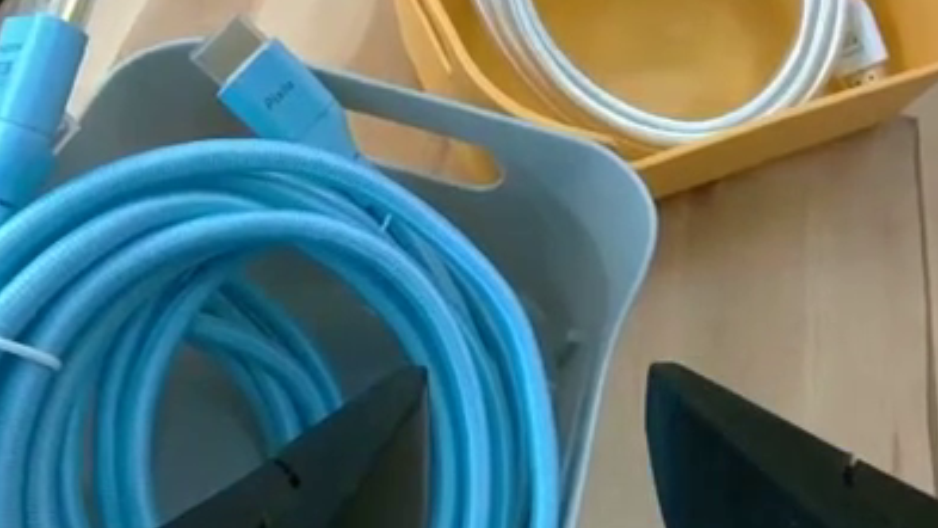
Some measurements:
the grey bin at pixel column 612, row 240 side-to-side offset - 0.027 metres to the right
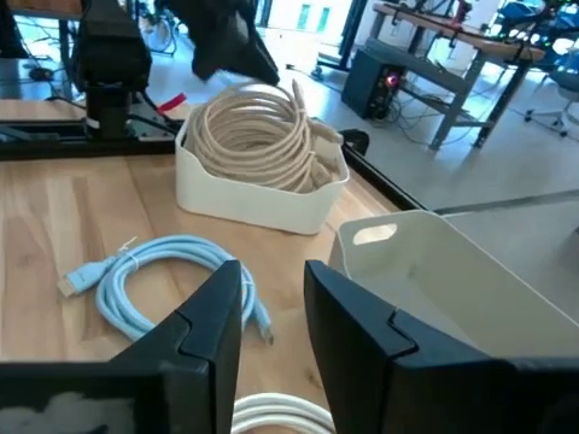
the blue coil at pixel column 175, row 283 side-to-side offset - 0.075 metres to the left
